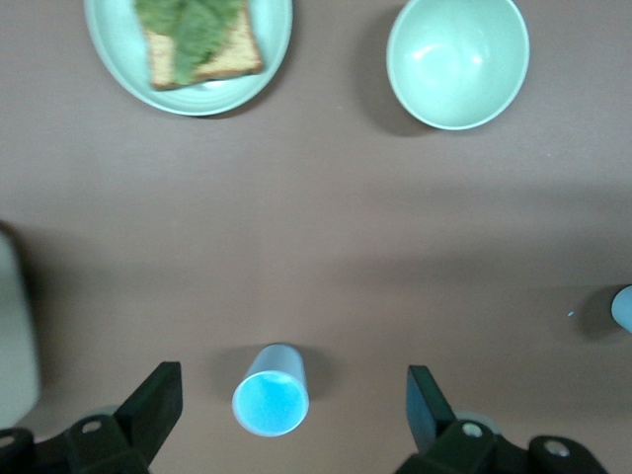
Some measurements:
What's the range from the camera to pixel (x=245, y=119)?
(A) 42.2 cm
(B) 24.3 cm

(A) 42.2 cm

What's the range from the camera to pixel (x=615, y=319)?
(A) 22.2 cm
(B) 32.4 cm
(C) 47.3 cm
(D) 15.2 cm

(C) 47.3 cm

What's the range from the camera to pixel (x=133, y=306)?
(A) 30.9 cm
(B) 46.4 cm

(B) 46.4 cm

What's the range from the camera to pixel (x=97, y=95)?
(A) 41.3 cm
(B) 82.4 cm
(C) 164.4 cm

(A) 41.3 cm

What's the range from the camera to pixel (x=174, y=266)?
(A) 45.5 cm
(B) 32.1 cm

(A) 45.5 cm

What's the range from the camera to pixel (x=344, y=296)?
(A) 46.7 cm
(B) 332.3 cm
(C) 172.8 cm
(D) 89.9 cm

(A) 46.7 cm

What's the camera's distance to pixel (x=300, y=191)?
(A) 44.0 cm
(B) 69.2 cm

(A) 44.0 cm

